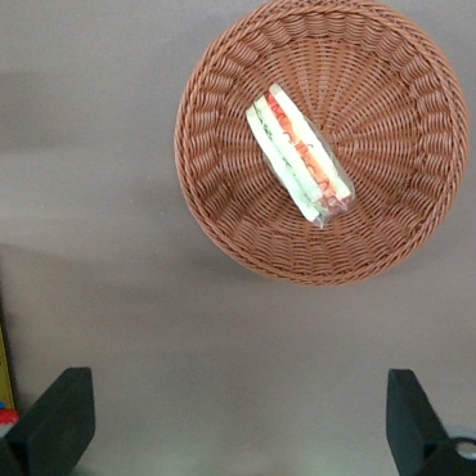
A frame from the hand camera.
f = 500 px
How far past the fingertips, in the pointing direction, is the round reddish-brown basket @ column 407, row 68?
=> Around 14.5 in.
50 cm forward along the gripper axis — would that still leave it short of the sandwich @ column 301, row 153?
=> No.
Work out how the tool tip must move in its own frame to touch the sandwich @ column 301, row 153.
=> Right by 1.3 in, up by 2.3 in, forward by 12.1 in.
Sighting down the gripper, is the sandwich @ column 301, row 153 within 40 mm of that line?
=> No.
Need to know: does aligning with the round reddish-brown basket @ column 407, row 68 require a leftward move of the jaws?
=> No.
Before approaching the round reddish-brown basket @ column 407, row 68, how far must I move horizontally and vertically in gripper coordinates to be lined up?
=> Right by 5.6 in, up by 5.6 in.
